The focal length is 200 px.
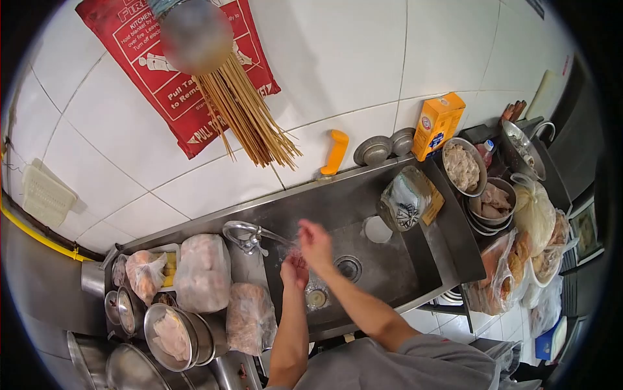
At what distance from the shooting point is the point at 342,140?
1.271ft

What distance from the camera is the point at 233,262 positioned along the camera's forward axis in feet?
2.00

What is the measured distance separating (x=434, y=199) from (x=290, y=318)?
508 mm

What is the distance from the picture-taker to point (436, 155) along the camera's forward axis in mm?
477

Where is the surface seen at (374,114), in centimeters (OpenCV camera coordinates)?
(14.6, -17.0, 37.3)

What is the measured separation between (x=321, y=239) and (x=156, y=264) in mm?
474

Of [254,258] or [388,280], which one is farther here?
[388,280]

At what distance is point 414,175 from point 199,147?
52.4cm

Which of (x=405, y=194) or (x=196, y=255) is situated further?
(x=196, y=255)

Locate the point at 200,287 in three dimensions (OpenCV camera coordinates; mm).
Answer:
(-266, 233, 427)

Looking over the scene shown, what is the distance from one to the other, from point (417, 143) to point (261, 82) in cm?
42.0

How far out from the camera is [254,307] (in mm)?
483

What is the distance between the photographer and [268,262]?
756mm

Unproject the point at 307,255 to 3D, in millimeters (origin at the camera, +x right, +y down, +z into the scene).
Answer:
(9, 131, 434)

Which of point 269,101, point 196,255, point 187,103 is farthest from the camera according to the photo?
point 196,255

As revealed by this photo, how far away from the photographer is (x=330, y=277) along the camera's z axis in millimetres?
420

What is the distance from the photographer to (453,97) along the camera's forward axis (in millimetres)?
333

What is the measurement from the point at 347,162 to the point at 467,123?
0.46m

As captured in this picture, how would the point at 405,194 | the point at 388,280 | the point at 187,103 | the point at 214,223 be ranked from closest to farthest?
the point at 187,103 < the point at 405,194 < the point at 214,223 < the point at 388,280

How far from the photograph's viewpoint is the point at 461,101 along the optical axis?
0.32m

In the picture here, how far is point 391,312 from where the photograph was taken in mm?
332

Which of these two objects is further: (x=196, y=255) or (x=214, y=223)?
(x=214, y=223)

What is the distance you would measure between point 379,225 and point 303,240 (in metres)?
0.42
